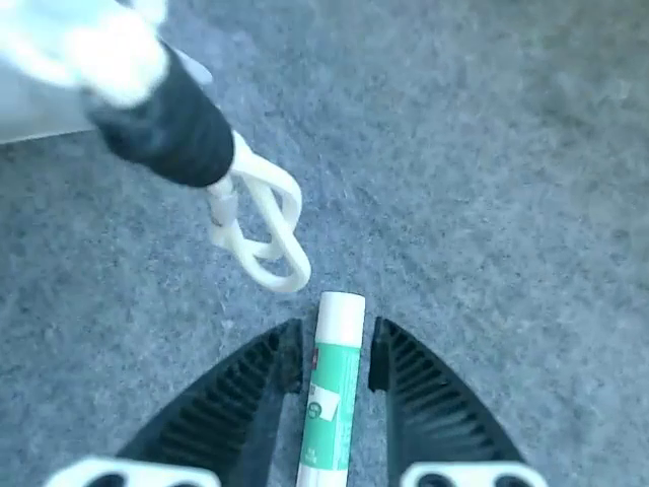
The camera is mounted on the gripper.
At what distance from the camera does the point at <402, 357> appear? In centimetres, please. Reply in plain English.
In this image, the depth of the point at <402, 357> is roughly 10.9 centimeters.
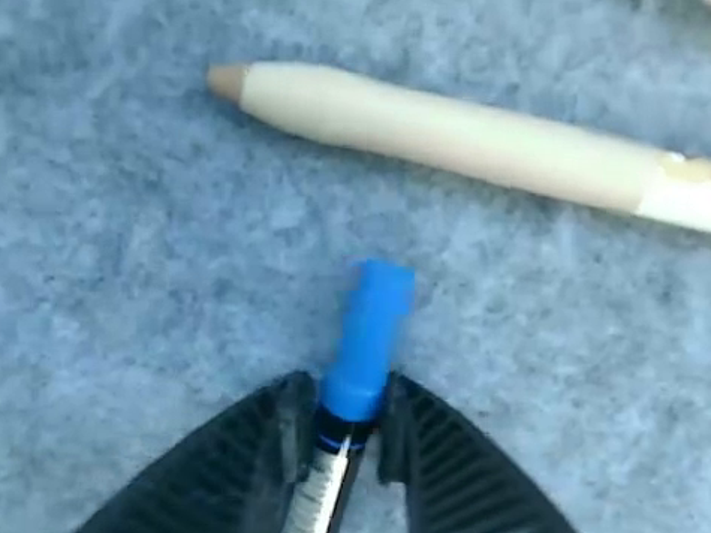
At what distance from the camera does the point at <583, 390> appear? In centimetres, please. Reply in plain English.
In this image, the depth of the point at <583, 390> is roughly 11.8 centimeters.
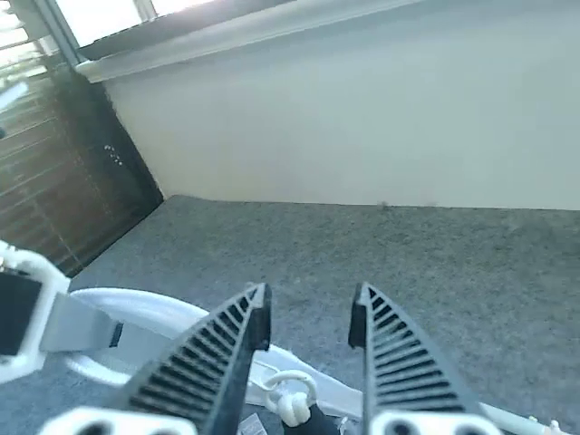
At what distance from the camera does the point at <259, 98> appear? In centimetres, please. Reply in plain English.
In this image, the depth of the point at <259, 98> is roughly 54.7 centimeters.
